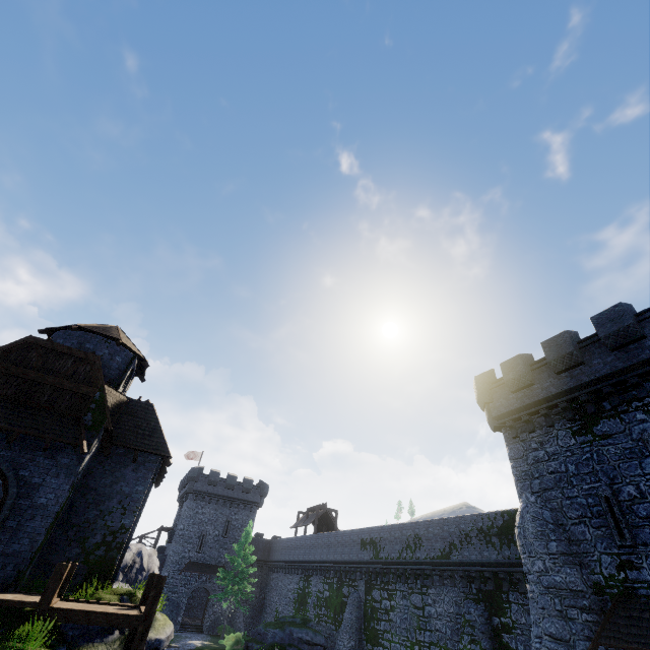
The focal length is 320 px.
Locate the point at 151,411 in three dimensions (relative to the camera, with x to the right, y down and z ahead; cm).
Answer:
(-1054, 529, 1978)

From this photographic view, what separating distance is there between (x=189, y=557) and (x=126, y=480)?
3364 cm

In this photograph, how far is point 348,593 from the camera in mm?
29656

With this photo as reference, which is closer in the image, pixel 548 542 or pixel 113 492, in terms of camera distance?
pixel 548 542

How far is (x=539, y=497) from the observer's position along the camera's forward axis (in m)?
15.5

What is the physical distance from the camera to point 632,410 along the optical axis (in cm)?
1355

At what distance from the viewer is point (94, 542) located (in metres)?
14.9

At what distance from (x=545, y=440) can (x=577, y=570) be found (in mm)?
5237

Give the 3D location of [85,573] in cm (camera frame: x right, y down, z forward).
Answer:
(-1048, 1088, 1424)

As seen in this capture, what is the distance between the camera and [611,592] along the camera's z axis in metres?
12.1

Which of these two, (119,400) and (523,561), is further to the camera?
(119,400)

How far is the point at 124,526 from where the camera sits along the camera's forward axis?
1563cm

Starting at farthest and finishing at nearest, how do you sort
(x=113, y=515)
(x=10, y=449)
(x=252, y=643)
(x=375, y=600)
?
(x=252, y=643) > (x=375, y=600) > (x=113, y=515) > (x=10, y=449)

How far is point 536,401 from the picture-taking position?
1681 centimetres

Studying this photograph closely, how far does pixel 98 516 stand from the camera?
50.5ft

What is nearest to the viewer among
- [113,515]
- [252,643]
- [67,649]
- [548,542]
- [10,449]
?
[67,649]

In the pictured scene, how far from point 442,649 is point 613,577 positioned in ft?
45.1

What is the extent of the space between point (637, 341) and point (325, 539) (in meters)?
34.0

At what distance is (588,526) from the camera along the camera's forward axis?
1344cm

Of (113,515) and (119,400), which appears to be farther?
(119,400)

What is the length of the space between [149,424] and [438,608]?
866 inches

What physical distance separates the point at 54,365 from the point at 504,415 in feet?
76.0

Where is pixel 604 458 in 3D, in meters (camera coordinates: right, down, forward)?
(11.87, 5.67, 13.79)
